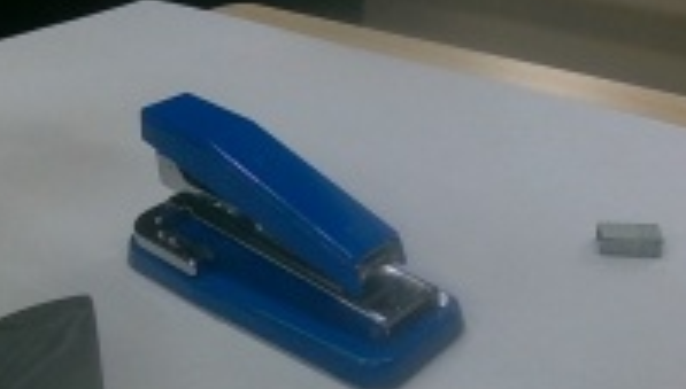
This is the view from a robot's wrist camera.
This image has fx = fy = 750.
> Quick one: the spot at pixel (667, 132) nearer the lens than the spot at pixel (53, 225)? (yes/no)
No.
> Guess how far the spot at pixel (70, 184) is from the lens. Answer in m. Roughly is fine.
It's roughly 0.36 meters from the lens.
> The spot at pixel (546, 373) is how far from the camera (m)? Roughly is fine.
That's 0.23 meters.
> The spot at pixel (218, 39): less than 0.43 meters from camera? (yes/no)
No.
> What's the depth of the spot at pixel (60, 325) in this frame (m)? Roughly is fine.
0.07 meters, roughly.
